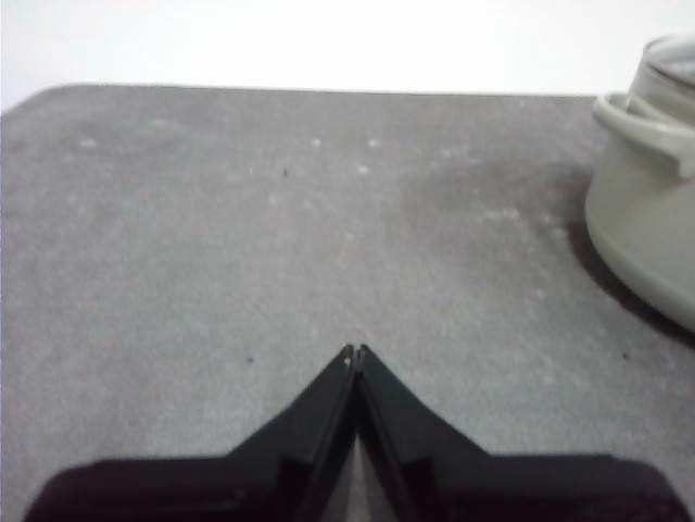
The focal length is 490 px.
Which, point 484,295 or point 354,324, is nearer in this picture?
point 354,324

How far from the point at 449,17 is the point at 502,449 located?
0.603m

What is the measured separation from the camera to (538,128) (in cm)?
60.2

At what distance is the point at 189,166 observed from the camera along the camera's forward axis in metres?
0.473

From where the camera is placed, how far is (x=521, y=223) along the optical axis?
41.3 centimetres

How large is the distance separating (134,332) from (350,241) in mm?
163

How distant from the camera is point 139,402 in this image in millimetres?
246

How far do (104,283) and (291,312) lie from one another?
12.5cm

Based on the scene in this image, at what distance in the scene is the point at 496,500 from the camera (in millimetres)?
52

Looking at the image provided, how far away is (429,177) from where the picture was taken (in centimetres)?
47.9

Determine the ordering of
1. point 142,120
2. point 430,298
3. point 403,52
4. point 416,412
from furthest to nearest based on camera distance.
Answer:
point 403,52
point 142,120
point 430,298
point 416,412

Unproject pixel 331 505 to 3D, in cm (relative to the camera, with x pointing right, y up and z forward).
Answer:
(-0.4, -4.5, 9.1)

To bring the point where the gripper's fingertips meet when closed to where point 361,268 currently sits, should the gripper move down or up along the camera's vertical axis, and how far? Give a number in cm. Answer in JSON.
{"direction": "up", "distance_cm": 2.5}

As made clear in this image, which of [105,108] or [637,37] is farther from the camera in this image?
[637,37]

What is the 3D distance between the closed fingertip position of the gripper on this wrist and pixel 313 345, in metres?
0.164

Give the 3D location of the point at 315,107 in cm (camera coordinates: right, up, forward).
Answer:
(-5.2, 20.0, 64.0)

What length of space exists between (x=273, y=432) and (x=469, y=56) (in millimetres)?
711

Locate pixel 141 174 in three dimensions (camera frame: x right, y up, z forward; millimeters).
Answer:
(-197, 80, 455)

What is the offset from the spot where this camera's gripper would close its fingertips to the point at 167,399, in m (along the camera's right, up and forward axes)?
(-0.095, -0.040, 0.126)

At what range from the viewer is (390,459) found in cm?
7.9

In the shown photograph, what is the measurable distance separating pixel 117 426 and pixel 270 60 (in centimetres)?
57.0

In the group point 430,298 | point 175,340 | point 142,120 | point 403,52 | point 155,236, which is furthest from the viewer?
point 403,52

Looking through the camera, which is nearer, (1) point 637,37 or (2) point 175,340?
(2) point 175,340

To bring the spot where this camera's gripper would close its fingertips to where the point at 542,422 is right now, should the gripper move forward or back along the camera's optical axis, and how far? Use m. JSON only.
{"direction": "forward", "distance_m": 0.125}

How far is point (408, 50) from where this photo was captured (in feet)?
2.252

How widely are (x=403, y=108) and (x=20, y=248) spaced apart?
46.6cm

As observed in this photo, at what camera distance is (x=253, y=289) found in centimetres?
32.4
